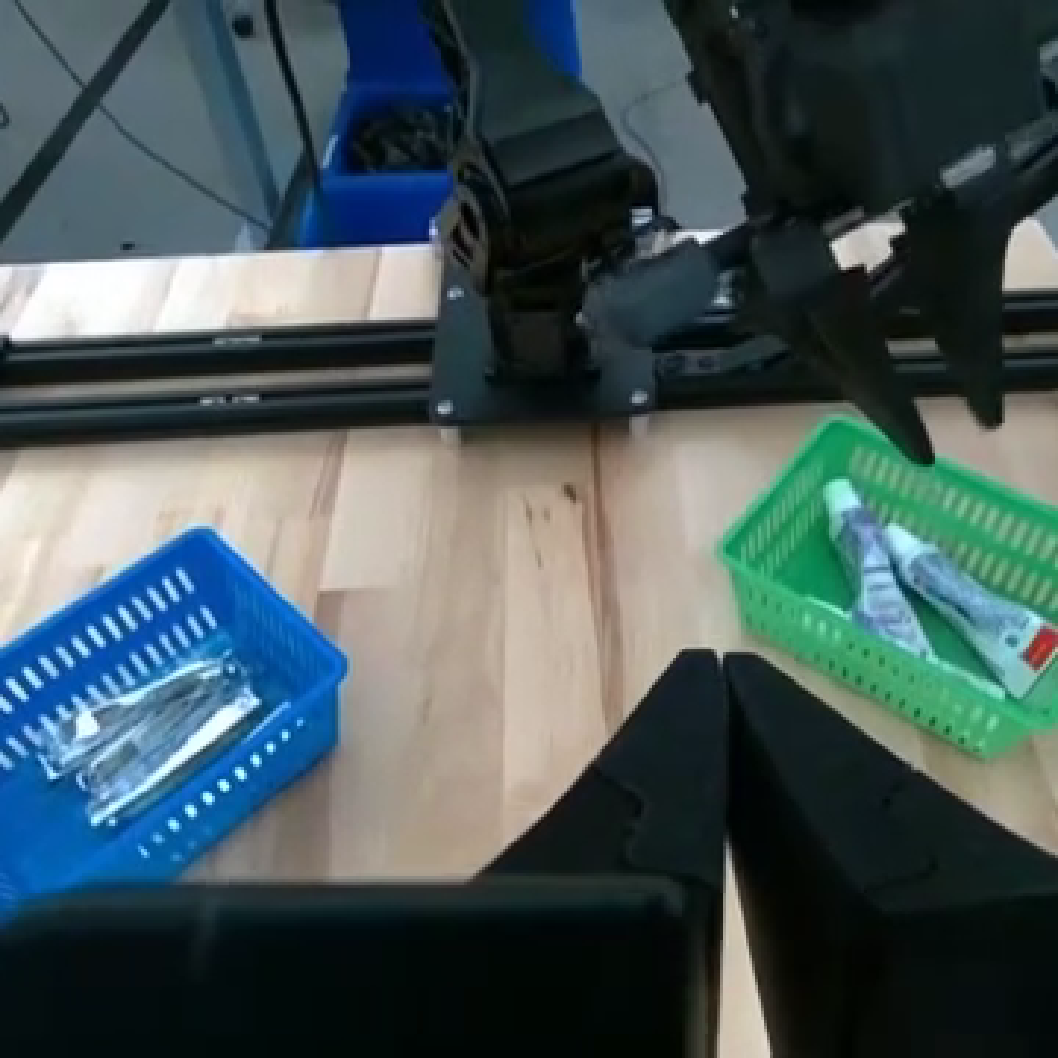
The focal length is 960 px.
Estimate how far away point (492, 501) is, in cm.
50.7
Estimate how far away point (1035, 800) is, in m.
0.40
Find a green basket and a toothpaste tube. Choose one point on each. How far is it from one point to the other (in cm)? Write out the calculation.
Green basket: at (1044, 556), depth ≈ 43.7 cm
Toothpaste tube: at (1018, 645), depth ≈ 41.5 cm
Difference in the image plane ≈ 4.3 cm
Depth difference = 43.7 - 41.5 = 2.2 cm
Distance = sqrt(difference in the image plane^2 + depth difference^2) = sqrt(4.3^2 + 2.2^2) = 4.8 cm
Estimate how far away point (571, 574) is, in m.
0.47
